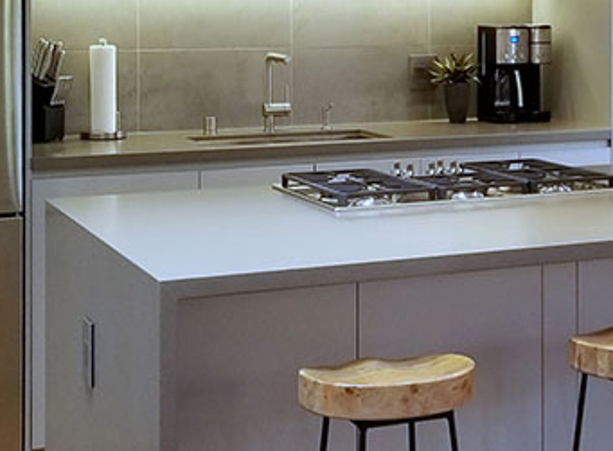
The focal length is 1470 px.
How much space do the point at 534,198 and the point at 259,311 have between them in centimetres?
98

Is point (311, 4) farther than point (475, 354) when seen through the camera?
Yes

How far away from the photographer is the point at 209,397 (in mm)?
3045

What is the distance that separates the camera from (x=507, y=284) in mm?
3283

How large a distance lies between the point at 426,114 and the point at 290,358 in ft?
10.3

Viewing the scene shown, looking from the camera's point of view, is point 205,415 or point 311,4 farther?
point 311,4

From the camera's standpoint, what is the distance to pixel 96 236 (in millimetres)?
3250

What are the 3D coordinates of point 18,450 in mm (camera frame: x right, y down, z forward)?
(-917, 722, 4834)

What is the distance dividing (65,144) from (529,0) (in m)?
2.14

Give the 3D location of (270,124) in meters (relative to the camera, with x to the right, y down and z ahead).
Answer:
(-0.14, -0.39, 5.77)

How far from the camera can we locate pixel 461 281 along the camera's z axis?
3.24m

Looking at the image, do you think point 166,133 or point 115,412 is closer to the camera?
point 115,412

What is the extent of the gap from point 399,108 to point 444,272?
126 inches

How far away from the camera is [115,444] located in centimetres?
313

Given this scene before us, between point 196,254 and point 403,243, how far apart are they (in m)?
0.43

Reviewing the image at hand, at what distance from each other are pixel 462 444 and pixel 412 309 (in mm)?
335

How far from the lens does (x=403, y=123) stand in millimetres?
6043

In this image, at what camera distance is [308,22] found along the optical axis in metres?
5.86

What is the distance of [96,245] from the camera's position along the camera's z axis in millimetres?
3240

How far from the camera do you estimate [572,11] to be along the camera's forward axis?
590 cm

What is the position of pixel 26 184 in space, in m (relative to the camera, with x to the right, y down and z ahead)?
(-0.88, -0.13, 4.77)
